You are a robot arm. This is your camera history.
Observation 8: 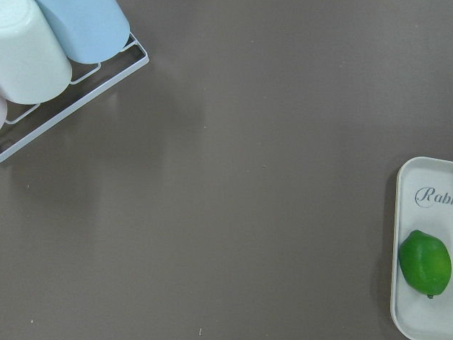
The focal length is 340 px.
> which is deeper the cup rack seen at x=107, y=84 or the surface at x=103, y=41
The farther one is the cup rack seen at x=107, y=84.
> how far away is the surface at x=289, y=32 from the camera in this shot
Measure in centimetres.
Depth: 46.1 centimetres.
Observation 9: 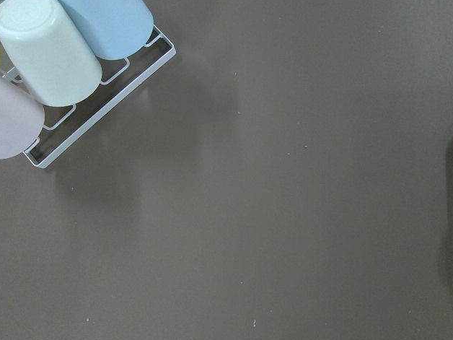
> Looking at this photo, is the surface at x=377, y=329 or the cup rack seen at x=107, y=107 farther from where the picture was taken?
The cup rack seen at x=107, y=107 is more distant.
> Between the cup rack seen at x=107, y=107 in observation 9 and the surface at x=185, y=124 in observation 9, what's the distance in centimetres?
Estimated: 10.0 centimetres.
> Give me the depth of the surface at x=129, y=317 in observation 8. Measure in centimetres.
It's about 37.4 centimetres away.
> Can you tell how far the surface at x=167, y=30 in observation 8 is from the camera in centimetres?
Depth: 45.0 centimetres.
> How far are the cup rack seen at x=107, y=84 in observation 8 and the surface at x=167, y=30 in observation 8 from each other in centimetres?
10.9 centimetres or so.
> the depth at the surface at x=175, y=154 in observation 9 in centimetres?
Depth: 40.3 centimetres.
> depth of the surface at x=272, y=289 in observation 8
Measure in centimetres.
I'd estimate 39.0 centimetres.
